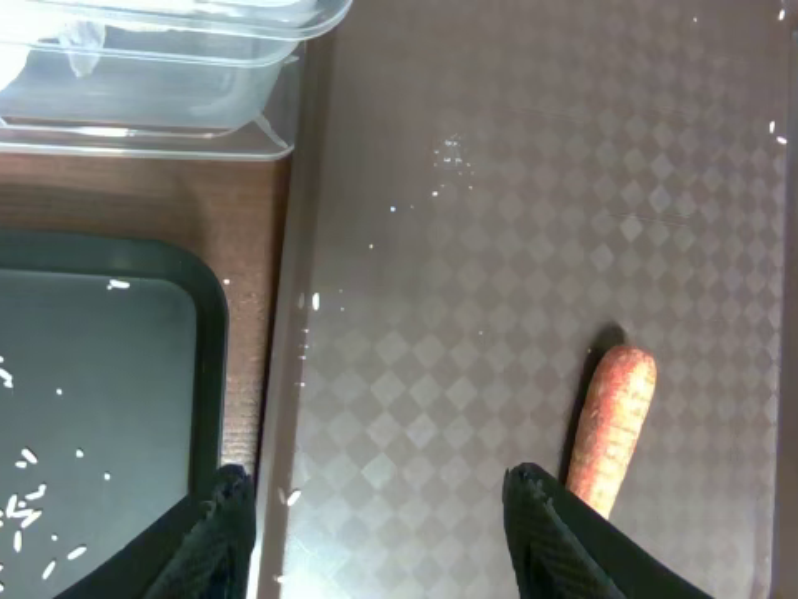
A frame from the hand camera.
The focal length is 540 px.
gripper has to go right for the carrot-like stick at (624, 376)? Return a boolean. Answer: True
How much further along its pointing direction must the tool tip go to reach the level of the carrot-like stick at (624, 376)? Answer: Estimated 134 mm.
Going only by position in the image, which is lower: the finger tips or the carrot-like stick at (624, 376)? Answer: In the image, the finger tips appear lower than the carrot-like stick at (624, 376).
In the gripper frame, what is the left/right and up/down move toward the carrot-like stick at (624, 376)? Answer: Go 114 mm to the right and 66 mm down.
